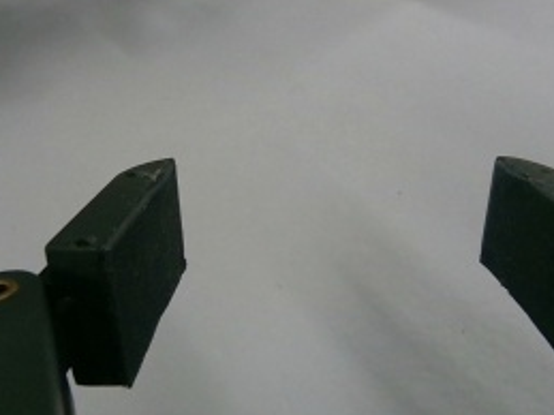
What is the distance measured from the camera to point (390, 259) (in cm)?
16.8

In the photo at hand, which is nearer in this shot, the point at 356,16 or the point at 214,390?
the point at 214,390

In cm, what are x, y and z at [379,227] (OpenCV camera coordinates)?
(3.9, 0.8, 17.6)

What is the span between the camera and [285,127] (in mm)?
217

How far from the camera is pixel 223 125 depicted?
22.9 centimetres

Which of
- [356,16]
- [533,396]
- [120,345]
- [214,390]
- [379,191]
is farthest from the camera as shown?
[356,16]

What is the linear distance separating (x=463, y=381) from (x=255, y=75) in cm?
17.4

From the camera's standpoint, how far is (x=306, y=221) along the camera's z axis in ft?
0.610

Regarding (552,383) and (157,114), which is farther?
(157,114)

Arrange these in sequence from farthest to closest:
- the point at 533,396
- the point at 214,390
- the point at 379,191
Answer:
the point at 379,191, the point at 214,390, the point at 533,396

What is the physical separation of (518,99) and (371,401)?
0.140 metres

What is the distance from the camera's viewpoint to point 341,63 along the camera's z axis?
233 millimetres

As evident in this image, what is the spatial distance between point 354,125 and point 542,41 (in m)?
0.097

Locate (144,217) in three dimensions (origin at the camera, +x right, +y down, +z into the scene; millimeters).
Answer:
(-24, 2, 85)

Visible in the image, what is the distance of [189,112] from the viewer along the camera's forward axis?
24.0 cm

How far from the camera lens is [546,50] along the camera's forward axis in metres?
0.205

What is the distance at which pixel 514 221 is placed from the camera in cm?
9.3

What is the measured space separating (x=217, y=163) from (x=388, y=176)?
78mm

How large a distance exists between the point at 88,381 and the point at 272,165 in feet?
0.458

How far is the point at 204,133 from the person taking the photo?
22.8 cm

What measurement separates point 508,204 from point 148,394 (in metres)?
0.132

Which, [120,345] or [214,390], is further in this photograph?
[214,390]

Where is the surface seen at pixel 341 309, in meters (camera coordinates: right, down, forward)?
(0.023, 0.036, 0.163)
